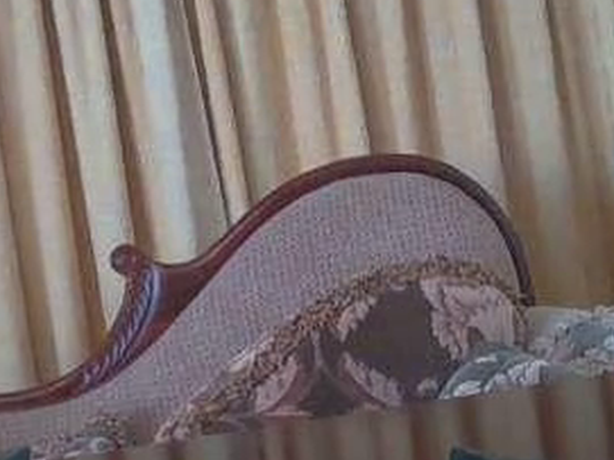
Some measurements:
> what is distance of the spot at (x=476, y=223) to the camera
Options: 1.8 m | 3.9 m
1.8 m
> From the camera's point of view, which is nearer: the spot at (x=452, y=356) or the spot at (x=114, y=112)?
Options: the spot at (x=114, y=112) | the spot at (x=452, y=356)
the spot at (x=452, y=356)
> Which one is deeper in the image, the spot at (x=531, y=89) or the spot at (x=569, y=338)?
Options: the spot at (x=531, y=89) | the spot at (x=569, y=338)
the spot at (x=531, y=89)
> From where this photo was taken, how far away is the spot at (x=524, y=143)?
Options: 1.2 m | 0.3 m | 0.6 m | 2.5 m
2.5 m
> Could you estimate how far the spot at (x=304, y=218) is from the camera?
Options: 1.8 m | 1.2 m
1.8 m
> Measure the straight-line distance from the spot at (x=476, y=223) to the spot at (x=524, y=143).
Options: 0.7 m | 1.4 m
0.7 m
